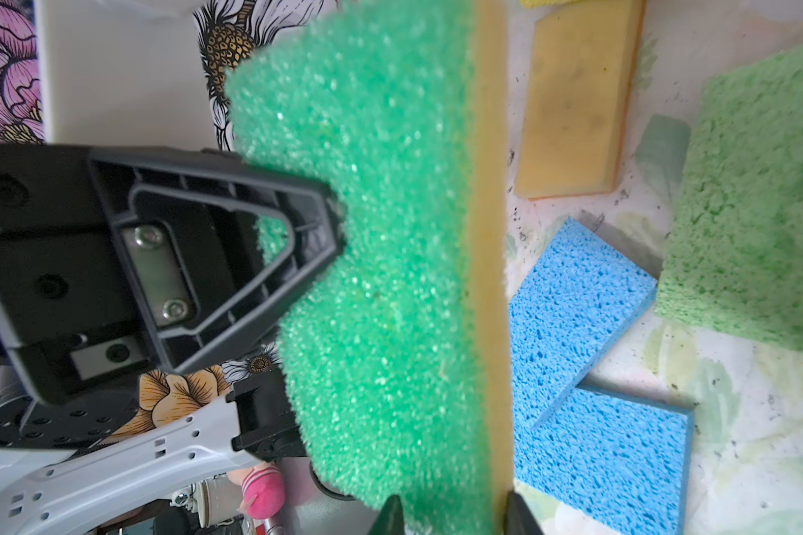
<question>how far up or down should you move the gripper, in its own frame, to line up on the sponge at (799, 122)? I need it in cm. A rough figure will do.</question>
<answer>Up by 9 cm</answer>
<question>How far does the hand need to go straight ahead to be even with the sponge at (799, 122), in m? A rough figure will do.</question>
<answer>0.10 m</answer>
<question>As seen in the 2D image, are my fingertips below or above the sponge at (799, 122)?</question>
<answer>Below</answer>
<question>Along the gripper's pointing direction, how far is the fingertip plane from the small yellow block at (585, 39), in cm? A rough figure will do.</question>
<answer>21 cm</answer>
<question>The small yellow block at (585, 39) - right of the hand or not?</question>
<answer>Yep</answer>
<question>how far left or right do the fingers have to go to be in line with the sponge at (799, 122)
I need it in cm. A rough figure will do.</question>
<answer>Right by 14 cm</answer>
